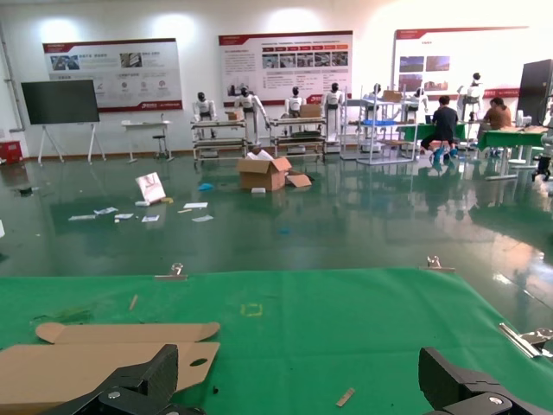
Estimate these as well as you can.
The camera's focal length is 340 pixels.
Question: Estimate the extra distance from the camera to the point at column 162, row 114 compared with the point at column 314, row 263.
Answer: about 15 feet

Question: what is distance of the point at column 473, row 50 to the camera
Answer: about 23 feet

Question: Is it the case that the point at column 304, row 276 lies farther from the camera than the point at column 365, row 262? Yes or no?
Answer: no

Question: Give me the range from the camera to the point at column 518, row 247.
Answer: about 9 feet

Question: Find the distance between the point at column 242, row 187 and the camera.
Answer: about 16 feet

